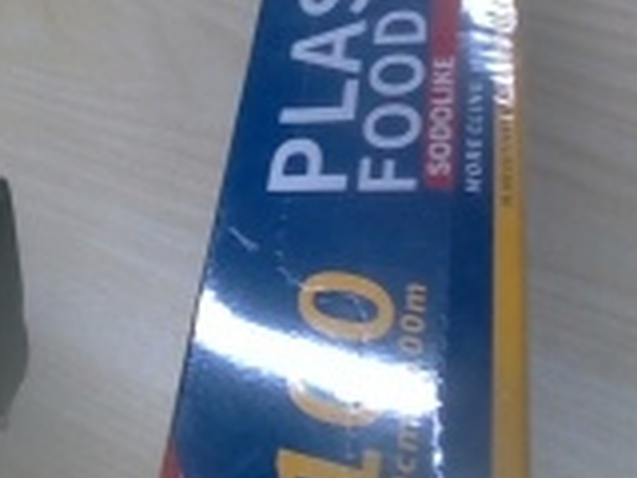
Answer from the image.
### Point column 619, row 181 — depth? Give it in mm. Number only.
196

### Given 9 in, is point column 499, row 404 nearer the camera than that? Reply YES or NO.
YES

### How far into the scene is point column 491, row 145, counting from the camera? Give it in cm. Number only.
14.2

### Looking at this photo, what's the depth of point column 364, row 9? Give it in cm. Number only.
16.1

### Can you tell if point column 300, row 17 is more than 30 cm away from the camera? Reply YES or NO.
NO

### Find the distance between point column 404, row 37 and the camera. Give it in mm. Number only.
156

